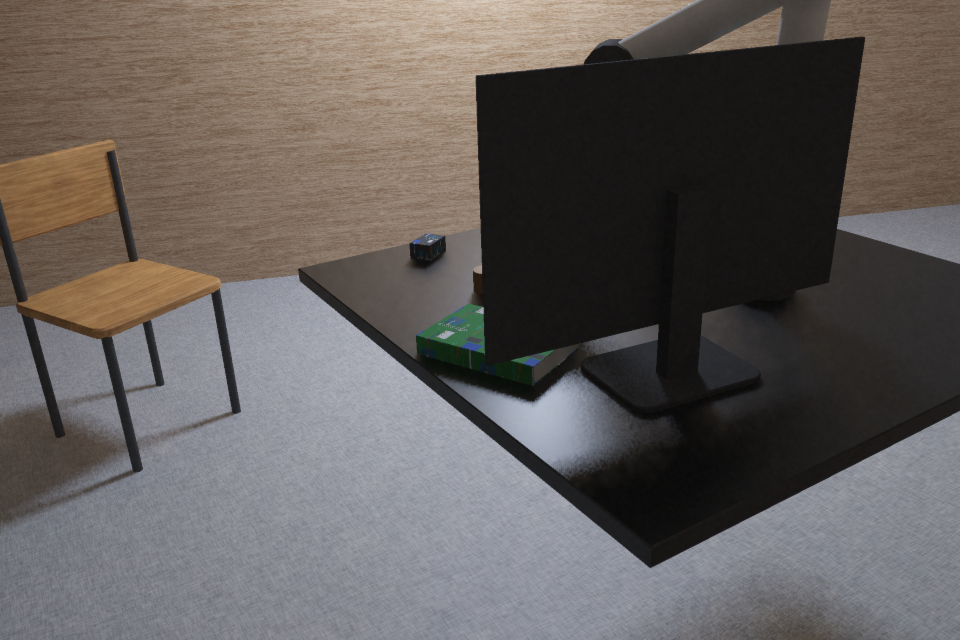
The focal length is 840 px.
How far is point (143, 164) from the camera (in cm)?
352.2
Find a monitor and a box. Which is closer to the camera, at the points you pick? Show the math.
Monitor: at (659, 204), depth ≈ 110.3 cm
Box: at (427, 247), depth ≈ 167.9 cm
Depths: 110.3 < 167.9
Answer: monitor
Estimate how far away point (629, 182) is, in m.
1.070
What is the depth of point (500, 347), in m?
1.077
